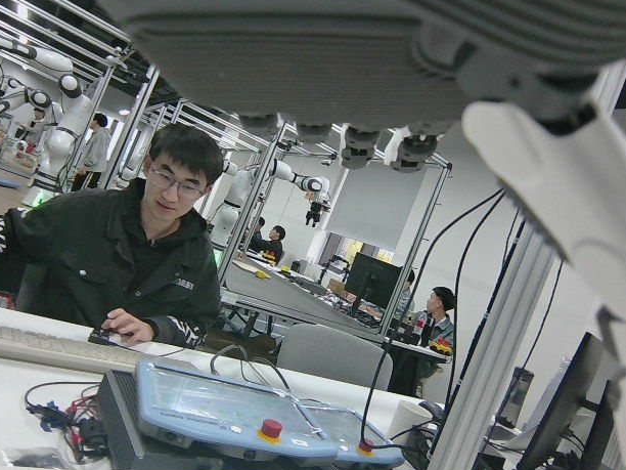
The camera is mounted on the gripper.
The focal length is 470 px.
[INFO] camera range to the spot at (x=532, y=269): 69.2 cm.
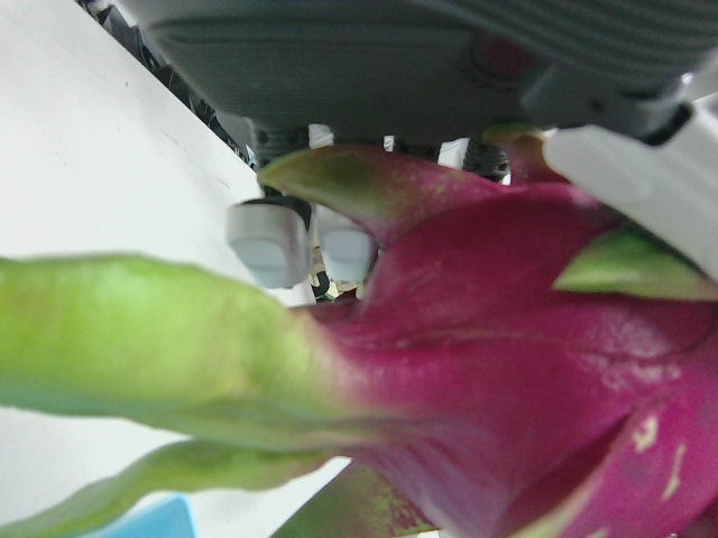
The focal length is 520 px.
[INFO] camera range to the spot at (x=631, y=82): 6.7 cm.
